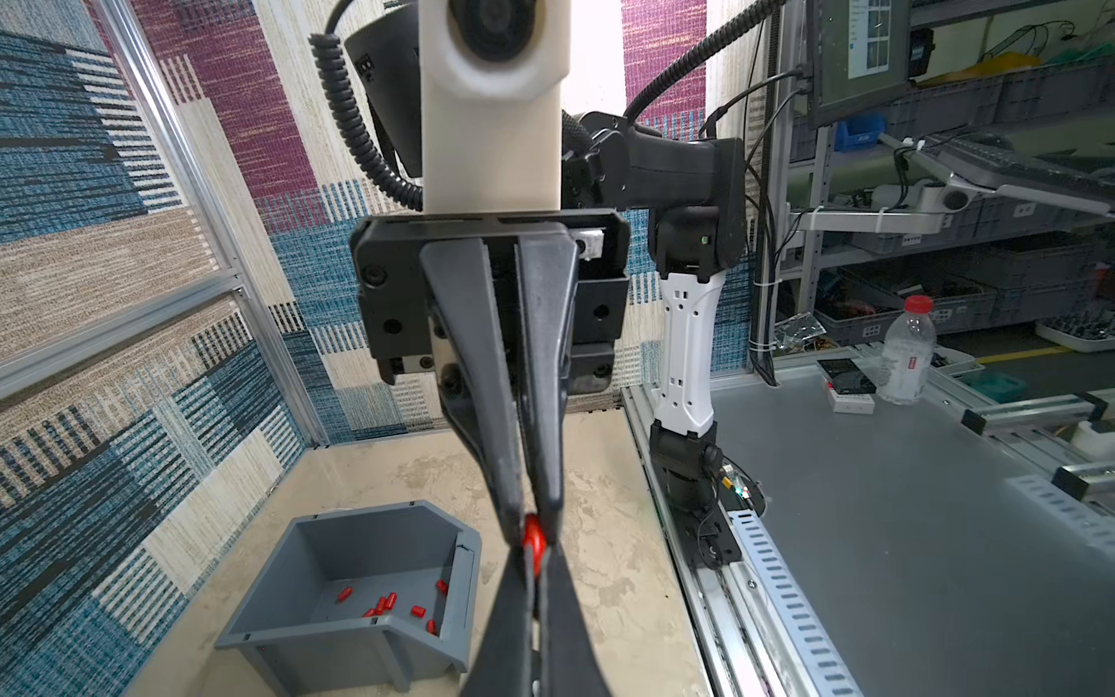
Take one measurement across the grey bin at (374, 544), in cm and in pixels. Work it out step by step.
Real size ~ 25.8 cm
Edges: (240, 603), (476, 594)
Size in the image = sqrt((476 - 240)**2 + (603 - 594)**2) = 236 px
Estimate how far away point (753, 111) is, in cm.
64.3
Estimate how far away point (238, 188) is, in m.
0.71
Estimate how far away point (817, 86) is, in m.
0.49
